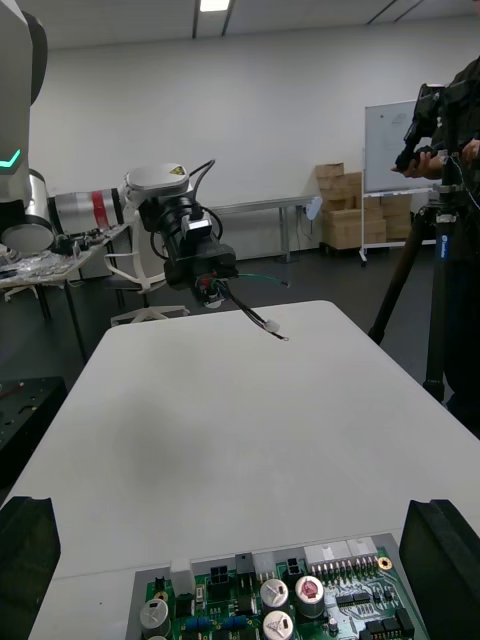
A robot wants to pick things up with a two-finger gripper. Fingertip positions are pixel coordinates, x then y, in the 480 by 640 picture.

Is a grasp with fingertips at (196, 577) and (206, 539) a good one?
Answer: No

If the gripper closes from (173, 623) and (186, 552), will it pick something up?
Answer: Yes

